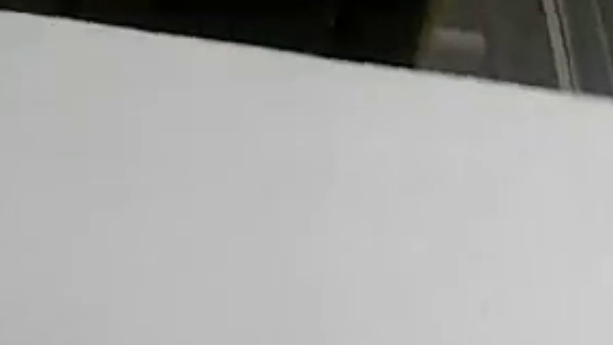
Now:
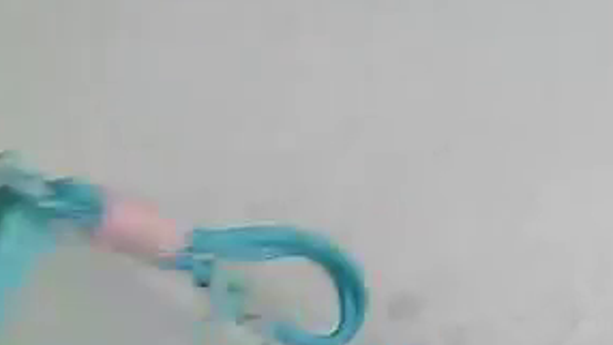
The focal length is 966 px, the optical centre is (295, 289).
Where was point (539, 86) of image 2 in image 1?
[408, 292]
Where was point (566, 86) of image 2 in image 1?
[434, 290]
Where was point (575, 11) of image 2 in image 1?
[439, 211]
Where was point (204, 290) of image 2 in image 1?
out of view
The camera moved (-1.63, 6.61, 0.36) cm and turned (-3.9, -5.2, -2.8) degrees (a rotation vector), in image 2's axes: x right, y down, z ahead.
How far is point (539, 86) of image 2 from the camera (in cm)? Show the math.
In image 1: (408, 292)
Lens distortion: small
Corrected for the turn = (408, 292) rotated by (3.9, 5.2, 2.8) degrees = (500, 233)
Disparity in y = 233 − 86 = 147 px
Pixels from centre = 233 − 289 = -56 px
Depth = (focal length × move down − pixels from centre × move ahead) ÷ disparity = (966 × 6.61 − (-56) × 0.36) ÷ 147 = (6385.26 − (-20.16)) ÷ 147 = 6405.42 ÷ 147 = 43.6 cm
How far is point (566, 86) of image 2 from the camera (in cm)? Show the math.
In image 1: (434, 290)
Lens distortion: small
Corrected for the turn = (434, 290) rotated by (3.9, 5.2, 2.8) degrees = (527, 233)
Disparity in y = 233 − 86 = 147 px
Pixels from centre = 233 − 289 = -56 px
Depth = (focal length × move down − pixels from centre × move ahead) ÷ disparity = (966 × 6.61 − (-56) × 0.36) ÷ 147 = (6385.26 − (-20.16)) ÷ 147 = 6405.42 ÷ 147 = 43.6 cm
